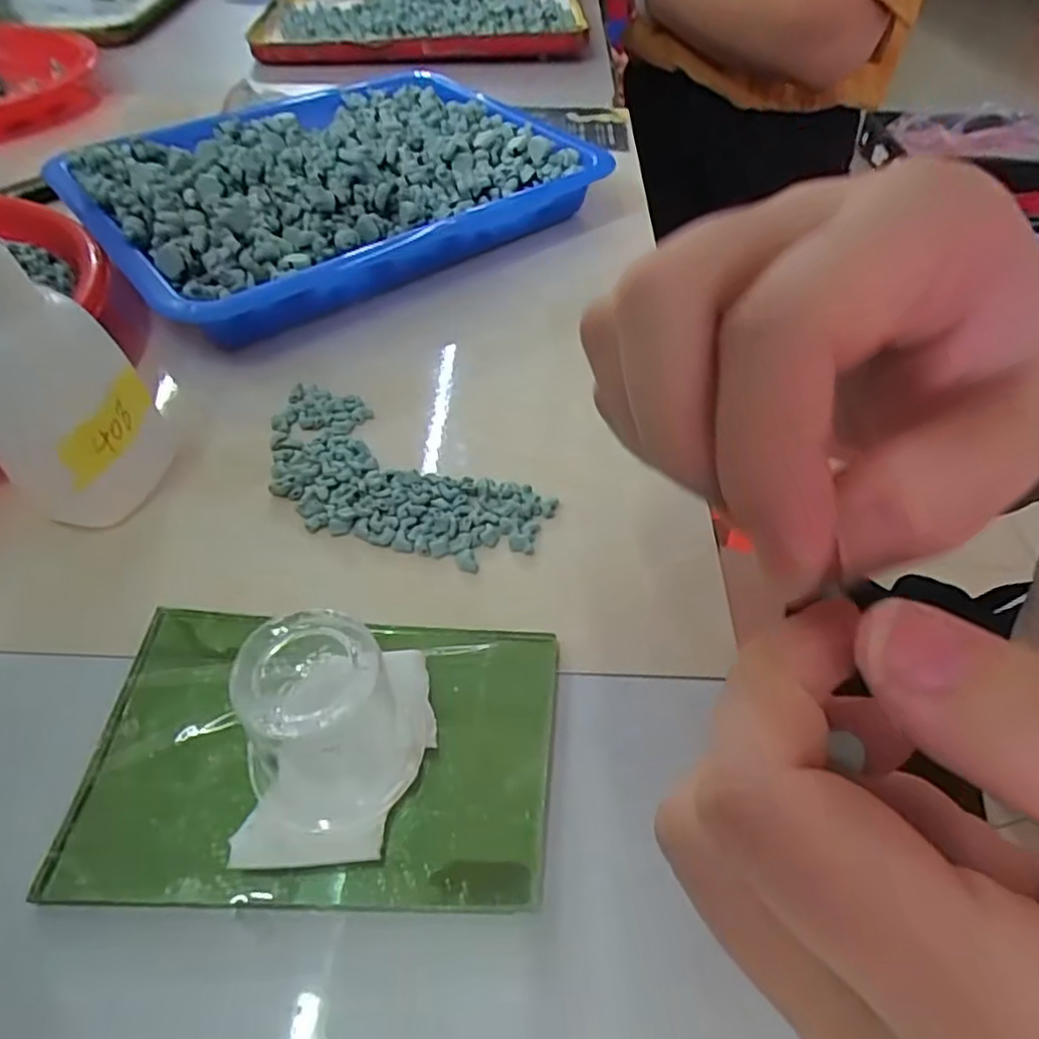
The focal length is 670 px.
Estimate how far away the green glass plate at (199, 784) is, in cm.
15.4
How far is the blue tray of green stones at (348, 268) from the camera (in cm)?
31.5
